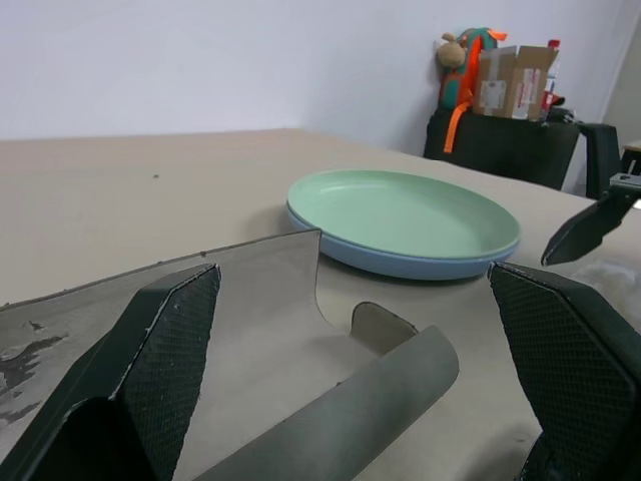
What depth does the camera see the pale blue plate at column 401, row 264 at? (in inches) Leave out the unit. 10.2
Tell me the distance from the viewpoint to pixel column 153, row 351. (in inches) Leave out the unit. 2.6
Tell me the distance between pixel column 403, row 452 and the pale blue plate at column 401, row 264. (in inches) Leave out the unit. 5.1
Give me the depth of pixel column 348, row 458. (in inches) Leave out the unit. 5.0
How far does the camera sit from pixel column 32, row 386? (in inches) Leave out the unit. 5.5
